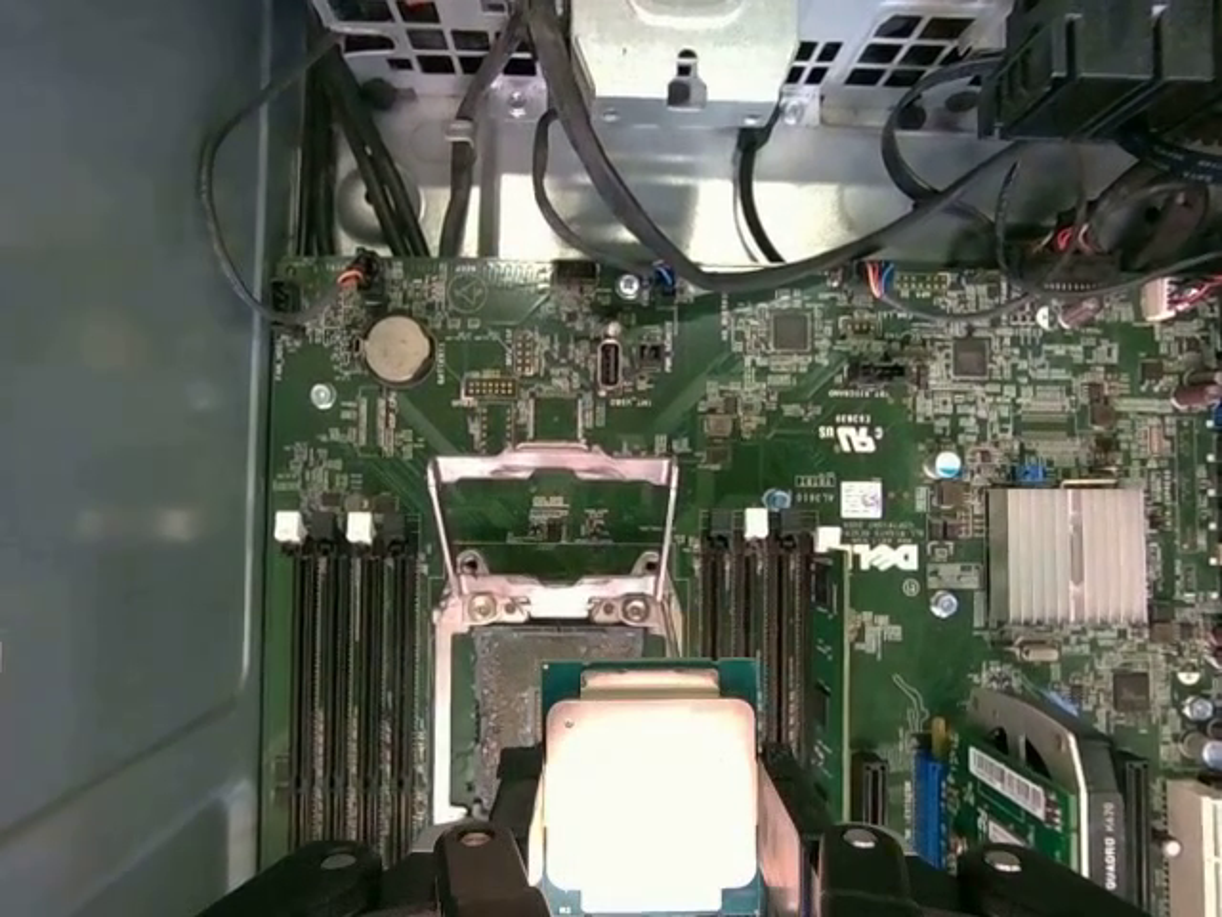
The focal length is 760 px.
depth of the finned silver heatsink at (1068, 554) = 9.0 inches
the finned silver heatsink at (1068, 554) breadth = 1.8 inches
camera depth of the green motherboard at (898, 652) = 9.3 inches
